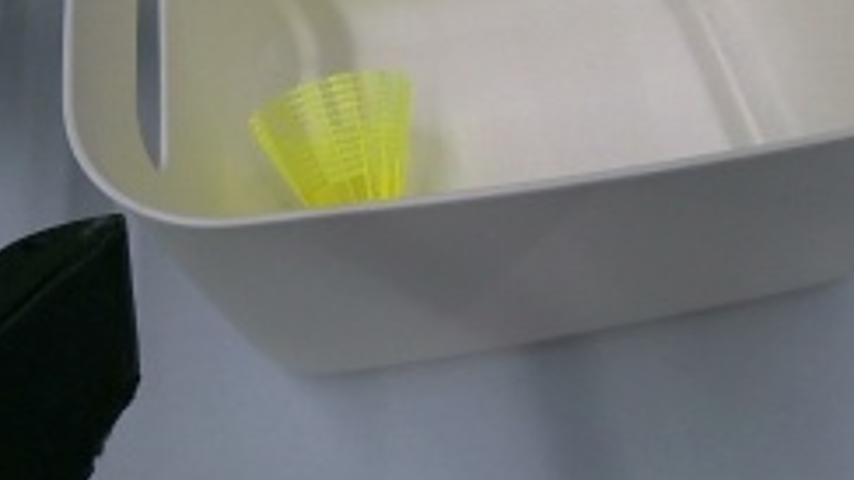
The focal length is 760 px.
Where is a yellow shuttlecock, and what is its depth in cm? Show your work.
Pixel: (337, 134)
Endpoints: (257, 138), (407, 138)
Apparent size = 407 - 257 = 150 px
True size ≈ 5.4 cm
Distance from the camera = focal length · true size / apparent size = 760 · 5.4 / 150 = 27.4 cm
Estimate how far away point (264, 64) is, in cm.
32.8
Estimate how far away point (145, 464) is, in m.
0.267
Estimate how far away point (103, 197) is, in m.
0.316
